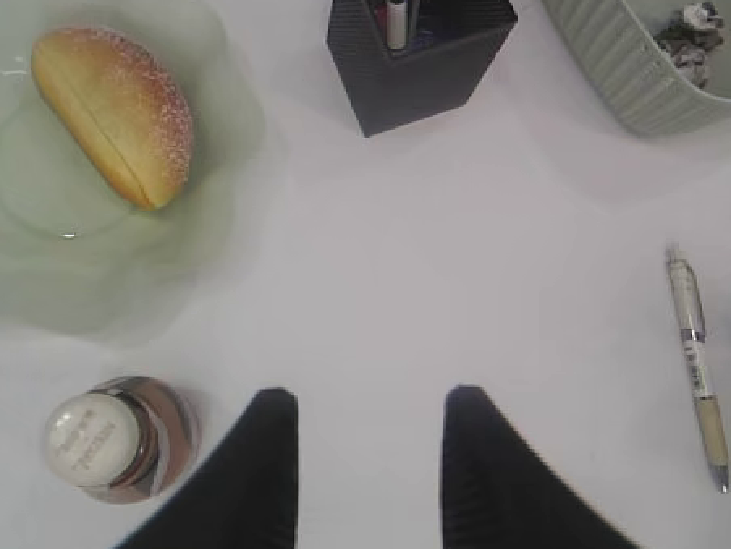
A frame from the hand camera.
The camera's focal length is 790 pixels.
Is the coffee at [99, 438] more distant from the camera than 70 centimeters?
No.
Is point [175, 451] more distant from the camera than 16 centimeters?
Yes.
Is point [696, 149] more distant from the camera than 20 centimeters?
Yes.
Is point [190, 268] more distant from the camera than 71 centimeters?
No.
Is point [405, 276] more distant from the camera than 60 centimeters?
No.
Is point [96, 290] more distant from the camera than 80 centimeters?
No.
